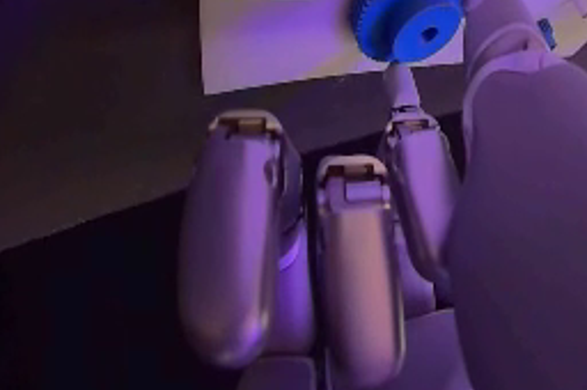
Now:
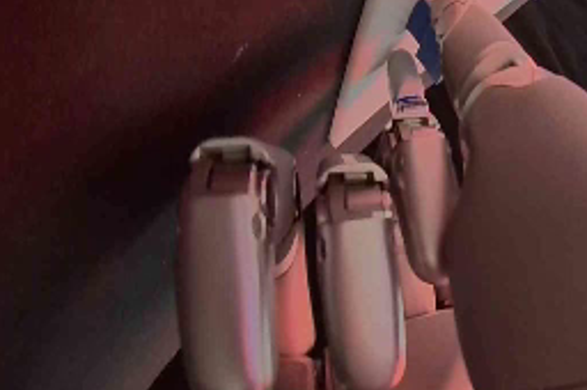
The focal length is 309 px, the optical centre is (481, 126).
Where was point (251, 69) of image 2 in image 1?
moved
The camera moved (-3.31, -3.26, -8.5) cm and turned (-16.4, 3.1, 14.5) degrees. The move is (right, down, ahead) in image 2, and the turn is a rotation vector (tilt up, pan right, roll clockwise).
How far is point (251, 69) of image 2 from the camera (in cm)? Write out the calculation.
Same point in image 1: it moved, so can't triangulate
Depth ≈ 7.6 cm
